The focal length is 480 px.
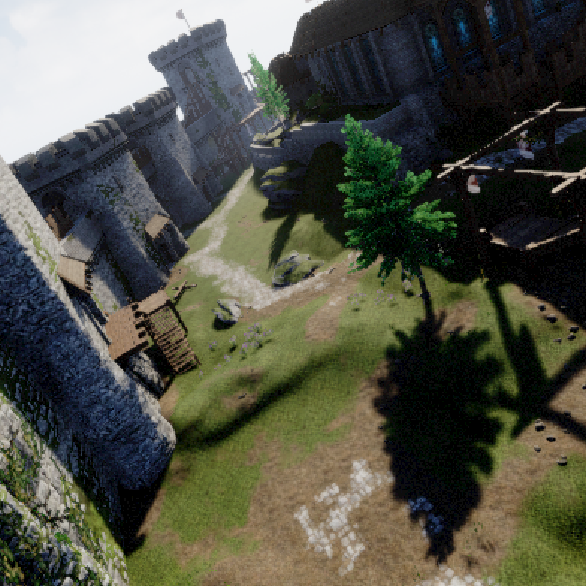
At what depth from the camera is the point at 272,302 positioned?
36473 millimetres

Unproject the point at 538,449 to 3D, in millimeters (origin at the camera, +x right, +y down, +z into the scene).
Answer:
(8400, 5271, 18205)

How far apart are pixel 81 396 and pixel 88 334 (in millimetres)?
2967

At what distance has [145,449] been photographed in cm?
2454

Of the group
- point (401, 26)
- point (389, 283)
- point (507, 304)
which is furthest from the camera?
point (401, 26)

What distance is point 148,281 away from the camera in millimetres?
47126

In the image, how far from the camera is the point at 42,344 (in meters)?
21.7

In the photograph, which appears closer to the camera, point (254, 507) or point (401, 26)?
point (254, 507)

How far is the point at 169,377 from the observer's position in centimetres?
3279

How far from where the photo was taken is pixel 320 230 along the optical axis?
42142 millimetres

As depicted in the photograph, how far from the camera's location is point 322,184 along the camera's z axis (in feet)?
150

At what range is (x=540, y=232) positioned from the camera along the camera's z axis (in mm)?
25973

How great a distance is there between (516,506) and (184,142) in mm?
61985

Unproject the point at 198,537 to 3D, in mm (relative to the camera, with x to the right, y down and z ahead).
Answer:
(-4224, 10436, 21610)

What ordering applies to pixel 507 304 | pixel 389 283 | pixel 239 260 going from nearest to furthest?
pixel 507 304 → pixel 389 283 → pixel 239 260

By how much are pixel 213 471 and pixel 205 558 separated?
15.3ft

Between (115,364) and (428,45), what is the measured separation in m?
33.9

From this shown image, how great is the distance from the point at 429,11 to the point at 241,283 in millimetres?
25703

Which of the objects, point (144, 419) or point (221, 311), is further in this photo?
point (221, 311)

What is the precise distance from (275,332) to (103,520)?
48.2ft

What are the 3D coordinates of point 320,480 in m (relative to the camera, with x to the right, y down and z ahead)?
(1.04, 7.78, 21.38)

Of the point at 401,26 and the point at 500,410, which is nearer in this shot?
the point at 500,410

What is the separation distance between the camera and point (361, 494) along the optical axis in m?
20.1
